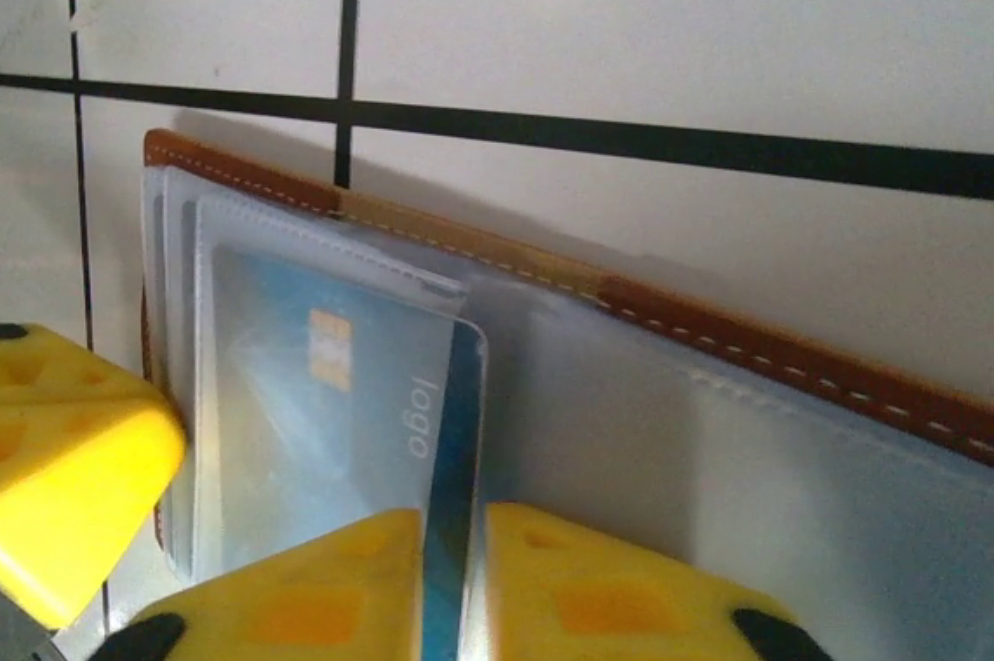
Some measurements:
In 3D, how far are the fingertips from the card holder near (813, 474)? A rough figure will do.
Answer: 0.05 metres
